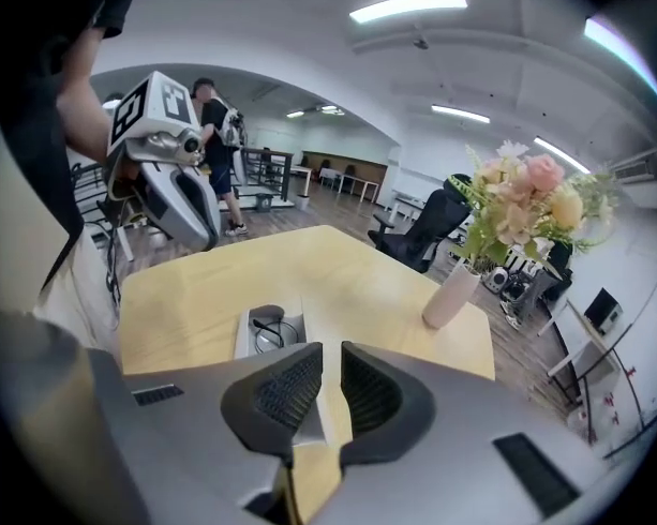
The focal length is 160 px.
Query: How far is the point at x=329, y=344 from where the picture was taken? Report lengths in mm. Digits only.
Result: 214
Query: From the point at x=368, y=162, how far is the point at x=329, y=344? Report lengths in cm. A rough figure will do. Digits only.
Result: 605
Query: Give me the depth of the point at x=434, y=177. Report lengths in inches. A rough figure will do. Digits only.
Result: 155
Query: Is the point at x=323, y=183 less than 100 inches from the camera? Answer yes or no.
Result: no
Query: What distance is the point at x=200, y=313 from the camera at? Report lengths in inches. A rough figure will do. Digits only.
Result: 8
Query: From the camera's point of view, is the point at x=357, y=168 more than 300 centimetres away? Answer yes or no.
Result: yes
